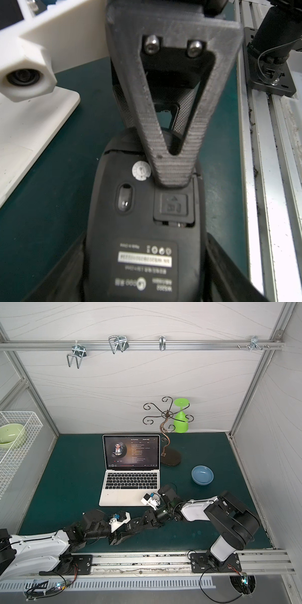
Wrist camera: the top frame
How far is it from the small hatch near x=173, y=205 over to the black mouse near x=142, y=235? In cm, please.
1.8 centimeters.
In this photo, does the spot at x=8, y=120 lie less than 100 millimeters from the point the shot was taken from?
No.
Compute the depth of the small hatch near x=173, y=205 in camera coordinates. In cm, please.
7.9 centimeters.
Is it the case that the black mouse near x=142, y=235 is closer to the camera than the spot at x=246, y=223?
Yes.
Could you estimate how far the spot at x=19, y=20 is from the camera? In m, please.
0.073 meters.
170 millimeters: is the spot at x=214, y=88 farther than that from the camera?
No.
